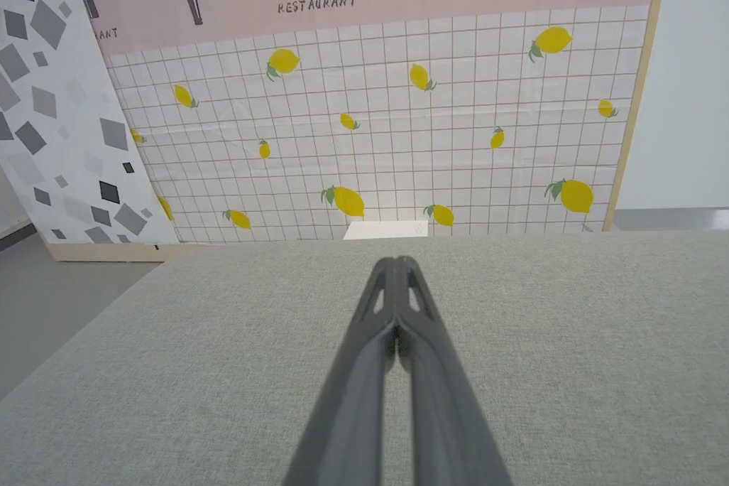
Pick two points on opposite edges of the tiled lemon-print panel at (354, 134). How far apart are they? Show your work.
Real span: about 128.8 cm
Opposite edges: (138, 149), (627, 116)
Span in pixels = sqrt((627 - 138)^2 + (149 - 116)^2) = 490 px
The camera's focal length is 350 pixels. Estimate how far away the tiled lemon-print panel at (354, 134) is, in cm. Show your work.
Distance from the camera = focal length * real span / span in pixels = 350 * 128.8 / 490 = 92.0 cm
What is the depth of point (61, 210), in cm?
114.8
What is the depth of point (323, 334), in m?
0.287
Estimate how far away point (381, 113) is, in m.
0.861
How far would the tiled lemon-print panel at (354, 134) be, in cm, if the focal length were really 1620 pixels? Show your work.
Distance from the camera = focal length * real span / span in pixels = 1620 * 128.8 / 490 = 425.8 cm
